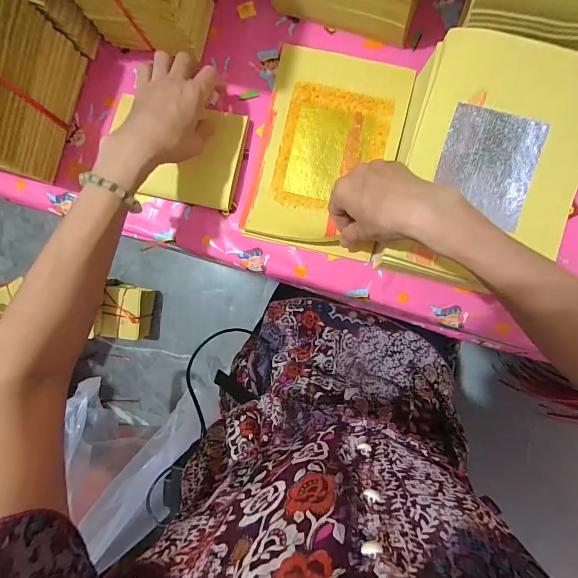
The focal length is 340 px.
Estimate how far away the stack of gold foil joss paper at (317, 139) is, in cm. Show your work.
Edges: (350, 56), (305, 247)
True size ≈ 23.4 cm
Size in pixels = √((350 − 305)² + (247 − 56)²) = 196 px
Depth = focal length × true size ÷ size in pixels = 340 × 23.4 ÷ 196 = 40.6 cm
